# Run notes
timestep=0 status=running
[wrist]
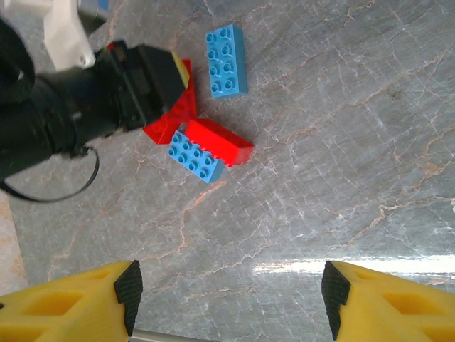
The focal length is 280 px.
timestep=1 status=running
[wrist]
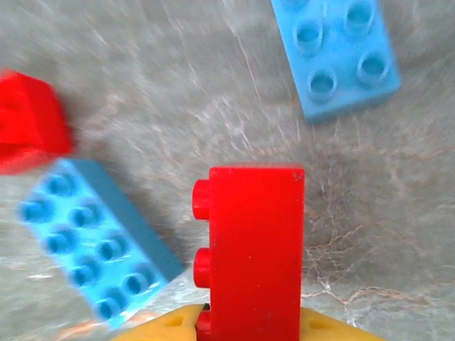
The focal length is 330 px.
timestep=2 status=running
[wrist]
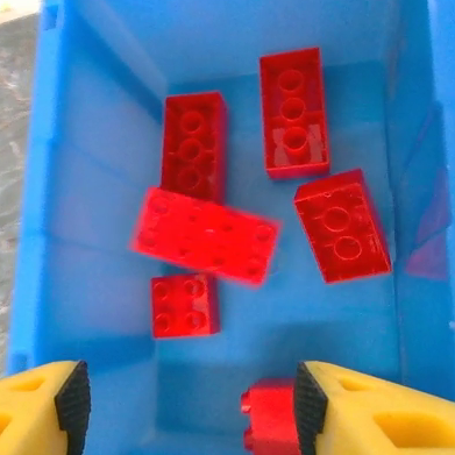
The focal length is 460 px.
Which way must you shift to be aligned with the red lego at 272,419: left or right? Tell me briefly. My answer: right.
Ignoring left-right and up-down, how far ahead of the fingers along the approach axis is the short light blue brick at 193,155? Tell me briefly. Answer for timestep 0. Around 0.205 metres to go.
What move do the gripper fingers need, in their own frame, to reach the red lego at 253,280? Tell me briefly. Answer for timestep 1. Travel 0.000 metres left, 0.029 metres up and 0.016 metres back.
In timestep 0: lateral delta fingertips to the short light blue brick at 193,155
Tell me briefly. Best guess: 0.040 metres left.
